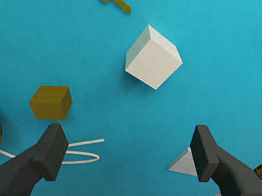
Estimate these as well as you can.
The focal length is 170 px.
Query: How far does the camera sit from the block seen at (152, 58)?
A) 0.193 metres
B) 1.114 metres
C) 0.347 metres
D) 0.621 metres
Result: A
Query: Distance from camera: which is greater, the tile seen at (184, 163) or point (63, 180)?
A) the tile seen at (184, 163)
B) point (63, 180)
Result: B
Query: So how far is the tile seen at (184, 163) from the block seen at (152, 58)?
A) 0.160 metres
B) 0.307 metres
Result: B
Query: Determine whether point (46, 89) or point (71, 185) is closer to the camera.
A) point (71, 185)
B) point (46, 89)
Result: B
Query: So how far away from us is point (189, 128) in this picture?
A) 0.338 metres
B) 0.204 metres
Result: A
